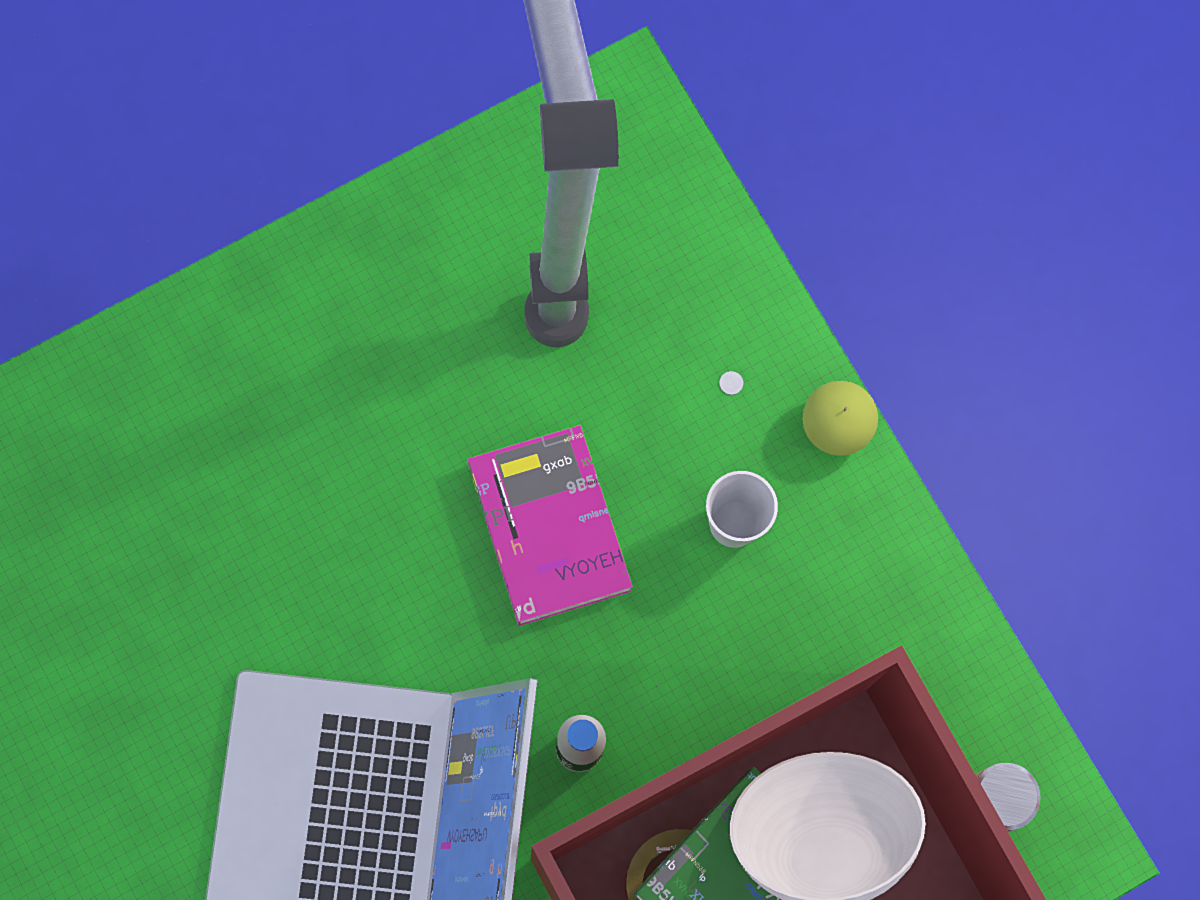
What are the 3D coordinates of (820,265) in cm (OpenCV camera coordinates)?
(32.3, -27.1, 368.1)

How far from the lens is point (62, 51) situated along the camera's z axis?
3.715 m

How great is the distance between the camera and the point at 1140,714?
3.552 meters

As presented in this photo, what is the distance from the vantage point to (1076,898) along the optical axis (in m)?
2.565

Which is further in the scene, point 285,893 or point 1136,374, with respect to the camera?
point 1136,374

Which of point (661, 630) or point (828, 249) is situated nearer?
point (661, 630)

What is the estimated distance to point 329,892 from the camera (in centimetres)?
252.9

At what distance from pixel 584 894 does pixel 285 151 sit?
151.8cm

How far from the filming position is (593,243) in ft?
8.860

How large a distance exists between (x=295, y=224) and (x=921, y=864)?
94.3cm

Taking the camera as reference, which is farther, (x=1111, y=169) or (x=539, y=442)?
(x=1111, y=169)

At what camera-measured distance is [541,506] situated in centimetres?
260.4

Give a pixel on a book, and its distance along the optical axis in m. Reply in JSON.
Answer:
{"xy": [549, 525], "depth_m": 2.600}

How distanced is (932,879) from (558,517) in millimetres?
532

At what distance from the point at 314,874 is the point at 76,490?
0.474m

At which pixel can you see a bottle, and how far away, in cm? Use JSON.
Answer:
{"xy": [580, 743], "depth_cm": 244.7}

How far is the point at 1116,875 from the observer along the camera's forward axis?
2.572 meters

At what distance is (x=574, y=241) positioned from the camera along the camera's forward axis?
225.0cm

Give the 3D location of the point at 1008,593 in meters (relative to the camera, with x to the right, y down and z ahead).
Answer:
(0.583, 0.205, 3.584)
